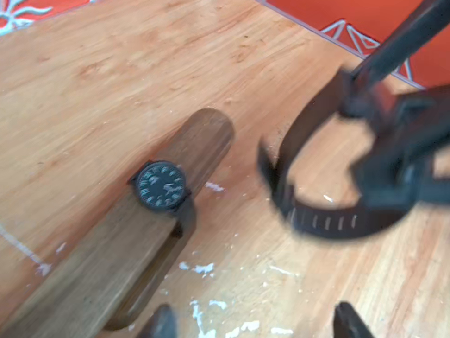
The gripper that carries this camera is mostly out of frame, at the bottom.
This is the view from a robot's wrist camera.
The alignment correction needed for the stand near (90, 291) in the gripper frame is 120 mm to the left and 109 mm down.
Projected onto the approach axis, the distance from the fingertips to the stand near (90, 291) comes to 97 mm.
